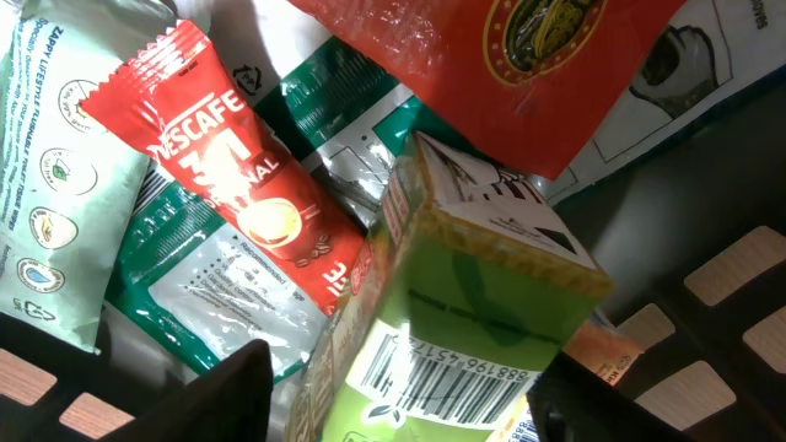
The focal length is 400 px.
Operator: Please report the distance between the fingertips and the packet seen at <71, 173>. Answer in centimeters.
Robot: ~9.8 cm
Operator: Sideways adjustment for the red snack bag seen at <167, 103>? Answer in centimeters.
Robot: left 5.4 cm
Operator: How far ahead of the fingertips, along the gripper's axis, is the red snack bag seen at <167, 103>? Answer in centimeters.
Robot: ~2.6 cm
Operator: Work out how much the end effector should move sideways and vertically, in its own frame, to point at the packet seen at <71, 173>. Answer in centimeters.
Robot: left 8.6 cm, up 3.7 cm
